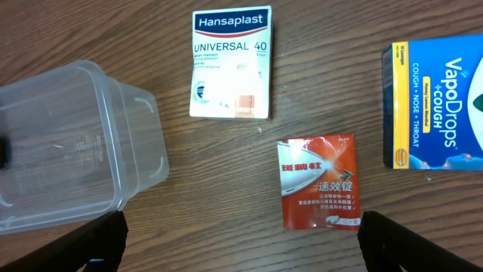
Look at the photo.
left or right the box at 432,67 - right
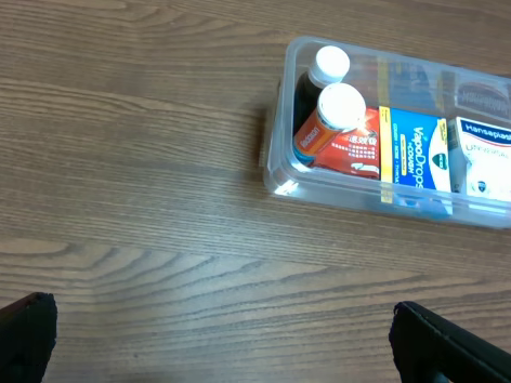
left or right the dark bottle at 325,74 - right
